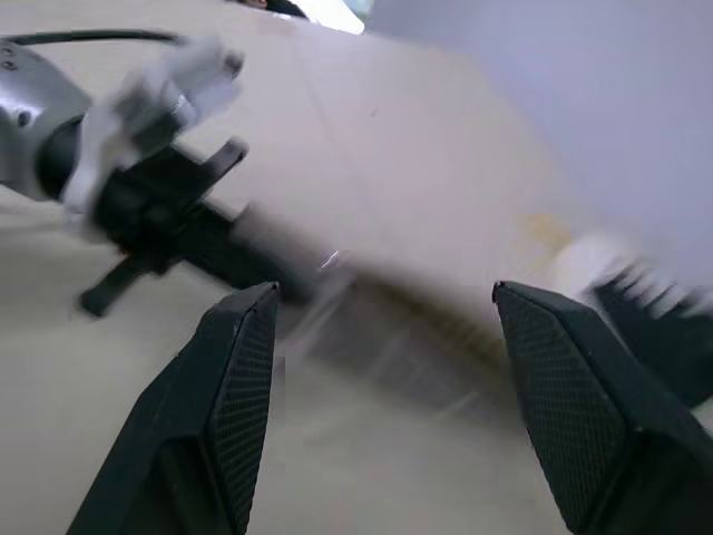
Compute the depth of the spot at pixel (191, 90) in camera coordinates. Give it in centimetres.
around 18.1 centimeters
Find the depth of the spot at pixel (630, 499). Give it in centimetres.
around 6.0 centimeters
Where along the depth axis is the spot at pixel (516, 332), counting from the camera (centimetres)?
around 9.1 centimeters
Find the real distance, not the image one, between the spot at pixel (44, 153) and the spot at pixel (630, 499). Give it in centimetres.
around 23.4 centimeters
Calculate the distance from the spot at pixel (169, 74) to the spot at pixel (183, 243). Give it in centimetres.
around 7.5 centimeters
